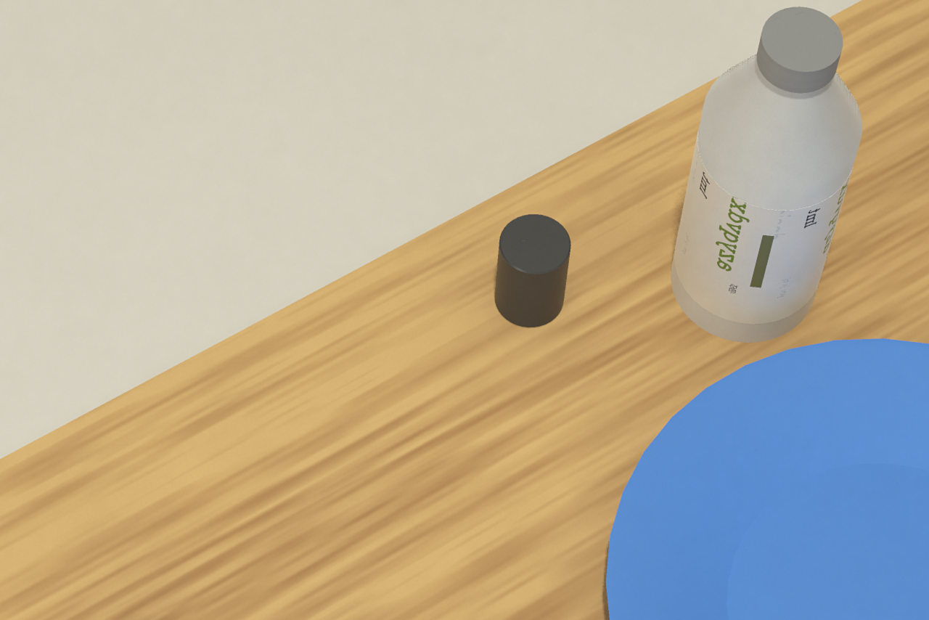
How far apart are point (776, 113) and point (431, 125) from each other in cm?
21.0

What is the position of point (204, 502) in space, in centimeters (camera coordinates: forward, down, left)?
(99.4, 7.6, 10.3)

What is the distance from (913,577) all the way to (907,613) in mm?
16

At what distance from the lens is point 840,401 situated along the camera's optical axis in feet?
3.325

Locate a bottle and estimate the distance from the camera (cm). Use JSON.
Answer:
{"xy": [767, 182], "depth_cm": 94.4}

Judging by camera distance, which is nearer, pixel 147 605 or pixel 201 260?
pixel 147 605

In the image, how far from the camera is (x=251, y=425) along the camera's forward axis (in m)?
1.013

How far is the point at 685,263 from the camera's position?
3.362 ft

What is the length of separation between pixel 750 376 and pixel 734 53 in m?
0.181

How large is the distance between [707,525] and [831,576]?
0.052 m

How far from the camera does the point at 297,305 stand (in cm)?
104.3

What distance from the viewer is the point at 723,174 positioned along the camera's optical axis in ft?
3.134

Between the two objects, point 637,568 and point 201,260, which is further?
point 201,260

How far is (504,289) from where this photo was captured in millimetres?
1026

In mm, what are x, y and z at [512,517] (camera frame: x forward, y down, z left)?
(995, 83, -19)

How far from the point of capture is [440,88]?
1106 millimetres

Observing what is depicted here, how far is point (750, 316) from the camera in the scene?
1.024 metres
